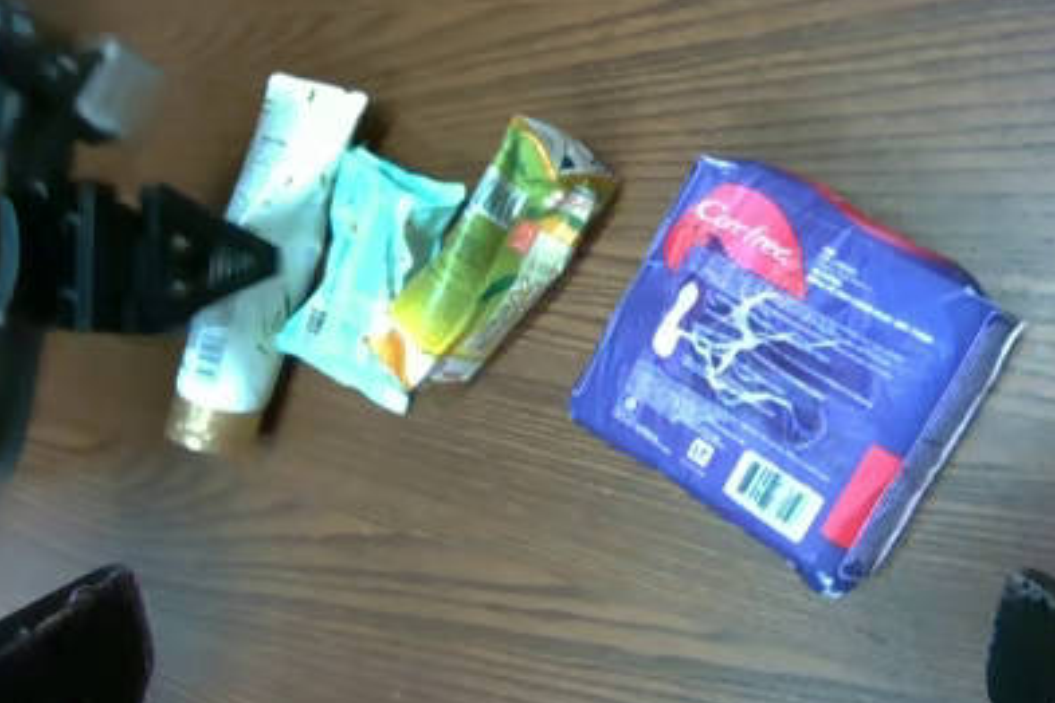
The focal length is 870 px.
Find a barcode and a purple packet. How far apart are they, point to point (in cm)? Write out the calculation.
Barcode: at (766, 489), depth ≈ 31.3 cm
Purple packet: at (806, 342), depth ≈ 31.2 cm
Offset across the image ≈ 5.5 cm
Depth offset = 31.3 - 31.2 = 0.1 cm
Distance = sqrt(offset across the image^2 + depth offset^2) = sqrt(5.5^2 + 0.1^2) = 5.5 cm
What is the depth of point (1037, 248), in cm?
33.1
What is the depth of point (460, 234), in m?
0.38
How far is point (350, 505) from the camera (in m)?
0.47
